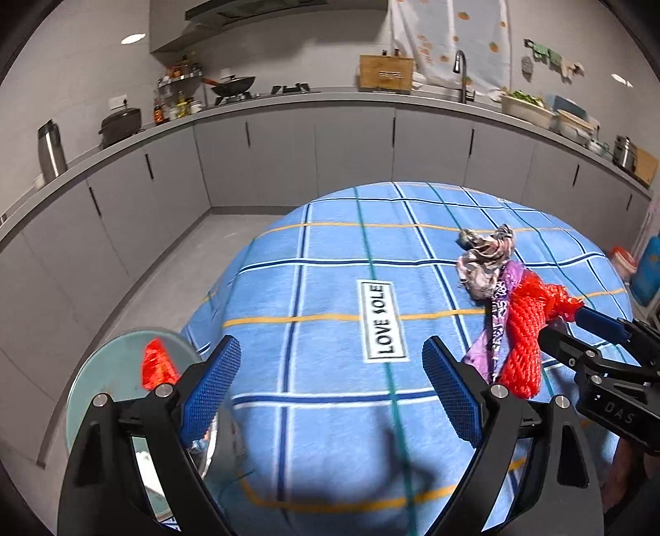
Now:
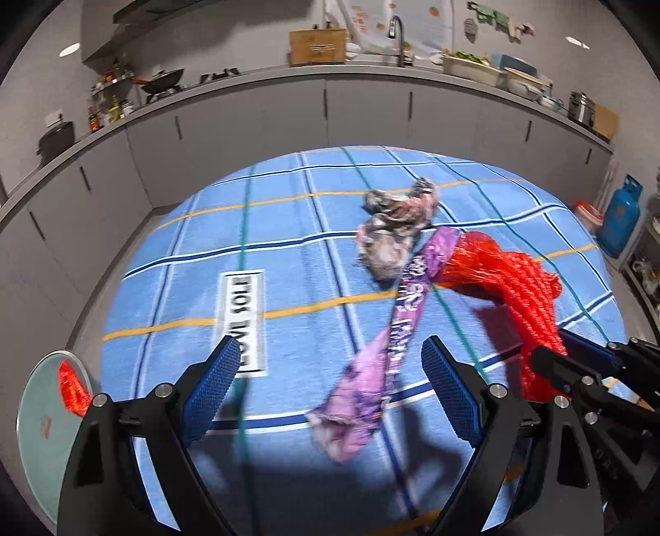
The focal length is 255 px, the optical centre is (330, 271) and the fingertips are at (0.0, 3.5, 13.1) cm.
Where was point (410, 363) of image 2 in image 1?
[504, 353]
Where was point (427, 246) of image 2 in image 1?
[505, 274]
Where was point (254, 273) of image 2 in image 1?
[385, 283]
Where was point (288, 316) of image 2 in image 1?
[418, 319]
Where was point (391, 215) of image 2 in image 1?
[482, 251]
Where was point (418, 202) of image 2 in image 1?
[502, 244]
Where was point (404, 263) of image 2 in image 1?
[494, 287]
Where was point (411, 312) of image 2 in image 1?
[501, 319]
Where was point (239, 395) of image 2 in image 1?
[390, 375]
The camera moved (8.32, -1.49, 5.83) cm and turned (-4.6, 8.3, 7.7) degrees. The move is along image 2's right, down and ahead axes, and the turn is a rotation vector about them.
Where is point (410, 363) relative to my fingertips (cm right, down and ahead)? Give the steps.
In image 1: (504, 353)
Lens distortion: too large to triangulate
Depth ~ 15.2 cm
Right of the camera ~ 5.2 cm
Down from the camera ~ 6.0 cm
From the fingertips = (right, down, depth) - fingertips = (5.2, 6.0, 15.2) - (0.0, 3.5, 13.1) = (5.2, 2.5, 2.1) cm
If I closed now, would that point be between the fingertips? no
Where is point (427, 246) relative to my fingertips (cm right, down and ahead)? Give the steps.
In image 1: (505, 274)
Lens distortion: too large to triangulate
Depth ~ 19.4 cm
Right of the camera ~ 7.8 cm
Down from the camera ~ -2.0 cm
From the fingertips = (right, down, depth) - fingertips = (7.8, -2.0, 19.4) - (0.0, 3.5, 13.1) = (7.8, -5.5, 6.3) cm
If I closed now, would that point be between the fingertips? no
